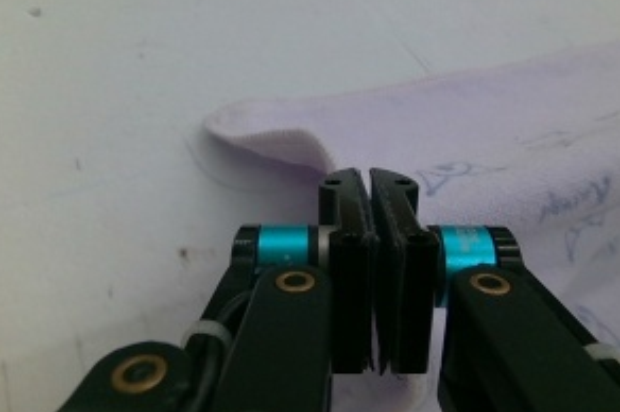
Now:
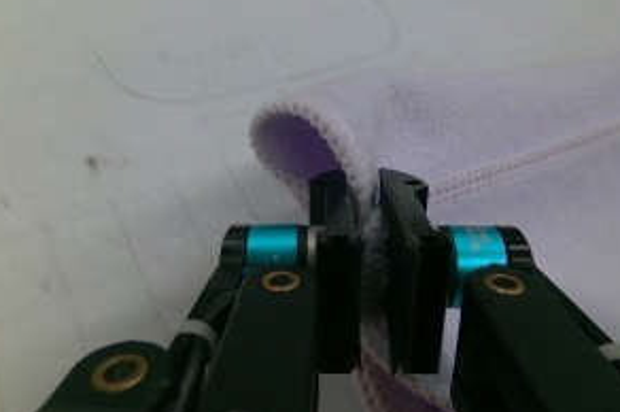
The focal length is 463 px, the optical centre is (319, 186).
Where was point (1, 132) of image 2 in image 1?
[105, 222]
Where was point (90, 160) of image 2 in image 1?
[182, 251]
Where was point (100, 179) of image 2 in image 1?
[191, 271]
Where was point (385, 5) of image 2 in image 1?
[446, 87]
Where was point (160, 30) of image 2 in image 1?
[240, 117]
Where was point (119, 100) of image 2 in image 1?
[206, 190]
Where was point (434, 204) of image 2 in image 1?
hidden
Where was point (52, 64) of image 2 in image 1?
[147, 152]
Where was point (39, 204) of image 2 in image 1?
[139, 295]
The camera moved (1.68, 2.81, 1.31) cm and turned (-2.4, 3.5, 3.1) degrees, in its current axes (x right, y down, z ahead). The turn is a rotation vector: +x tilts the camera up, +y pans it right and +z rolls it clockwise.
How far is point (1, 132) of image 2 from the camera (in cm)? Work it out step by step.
In image 1: (105, 222)
Lens distortion: small
With the camera's turn undone = (105, 222) rotated by (2.4, -3.5, -3.1) degrees = (72, 216)
Disparity in y = 216 - 132 = 84 px
Pixels from centre = 216 - 186 = 30 px
Depth = (focal length · move down - pixels from centre · move ahead) / disparity = (463 · 2.81 - 30 · 1.31) / 84 = (1301.03 - 39.3) / 84 = 1261.73 / 84 = 15.0 cm
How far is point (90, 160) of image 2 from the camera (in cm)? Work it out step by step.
In image 1: (182, 251)
Lens distortion: small
With the camera's turn undone = (182, 251) rotated by (2.4, -3.5, -3.1) degrees = (155, 241)
Disparity in y = 241 - 160 = 81 px
Pixels from centre = 241 - 186 = 55 px
Depth = (focal length · move down - pixels from centre · move ahead) / disparity = (463 · 2.81 - 55 · 1.31) / 81 = (1301.03 - 72.05) / 81 = 1228.98 / 81 = 15.2 cm
